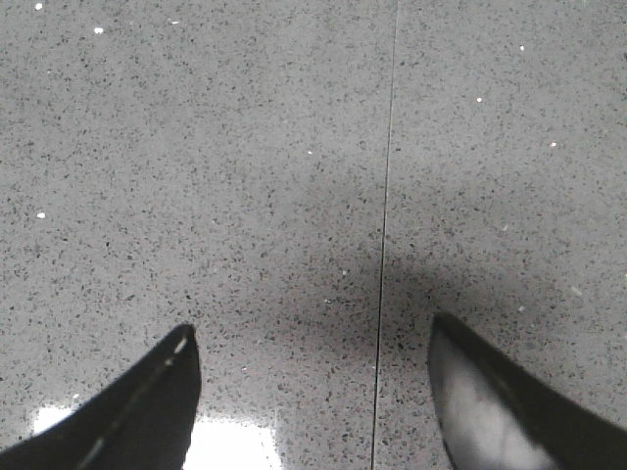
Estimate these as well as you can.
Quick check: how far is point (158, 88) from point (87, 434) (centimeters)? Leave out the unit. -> 29.2
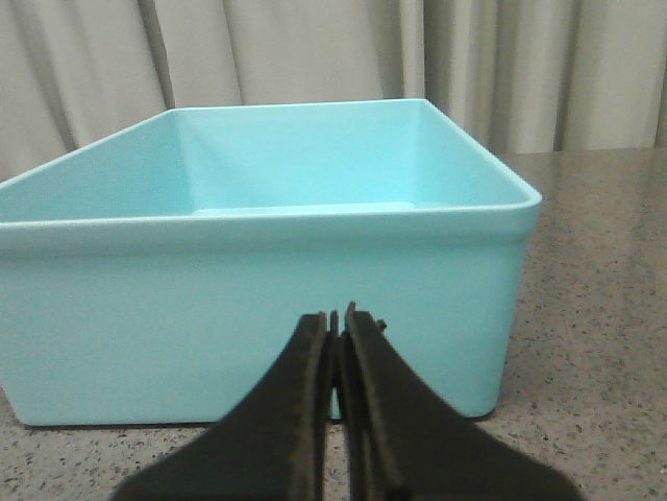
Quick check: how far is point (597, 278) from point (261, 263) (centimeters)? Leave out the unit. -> 25.6
